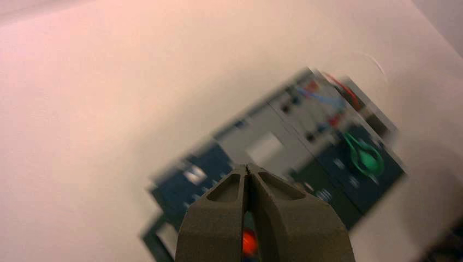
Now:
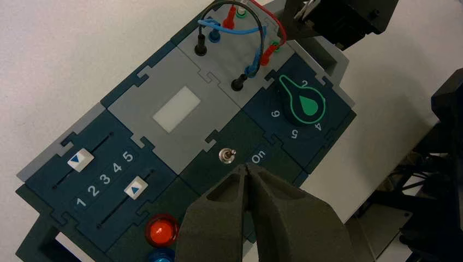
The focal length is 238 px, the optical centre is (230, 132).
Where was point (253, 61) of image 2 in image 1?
[324, 121]
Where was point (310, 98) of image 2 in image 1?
[370, 154]
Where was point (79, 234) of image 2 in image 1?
hidden
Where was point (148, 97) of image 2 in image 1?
[245, 137]
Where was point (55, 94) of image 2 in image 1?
[168, 127]
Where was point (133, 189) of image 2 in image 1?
hidden
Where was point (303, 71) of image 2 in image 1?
[363, 134]
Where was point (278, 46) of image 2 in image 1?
[343, 113]
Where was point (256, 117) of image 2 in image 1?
[324, 163]
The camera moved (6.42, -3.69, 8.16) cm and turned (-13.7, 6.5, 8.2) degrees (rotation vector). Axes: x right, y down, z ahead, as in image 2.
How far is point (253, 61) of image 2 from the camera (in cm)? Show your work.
In image 1: (324, 121)
Lens distortion: small
Without the rotation = (324, 121) rotated by (13.7, -6.5, -8.2) degrees = (291, 52)
Disparity in x = 291 − 253 = 38 px
Pixels from centre = 291 − 230 = 61 px
Depth = (focal length × move right − pixels from centre × move ahead) / disparity = (238 × 6.42 − 61 × 8.16) / 38 = (1527.96 − 497.76) / 38 = 1030.2 / 38 = 27.1 cm
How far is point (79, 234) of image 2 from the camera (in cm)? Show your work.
In image 1: hidden, so can't triangulate
Depth ≈ 22.0 cm
